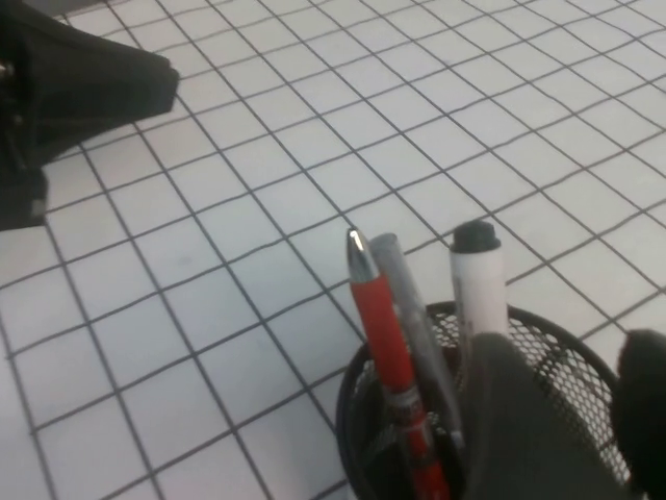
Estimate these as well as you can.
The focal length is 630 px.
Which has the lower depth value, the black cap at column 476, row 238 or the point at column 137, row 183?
the black cap at column 476, row 238

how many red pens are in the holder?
just one

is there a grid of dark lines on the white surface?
yes, dark lines cross the white surface in a grid.

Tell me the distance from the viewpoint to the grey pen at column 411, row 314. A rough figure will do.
~22 centimetres

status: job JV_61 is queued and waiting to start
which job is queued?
the queued job is JV_61.

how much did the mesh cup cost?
can't tell from the photo

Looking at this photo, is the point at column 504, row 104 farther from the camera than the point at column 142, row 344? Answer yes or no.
yes

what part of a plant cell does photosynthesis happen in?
photosynthesis happens in the chloroplasts.

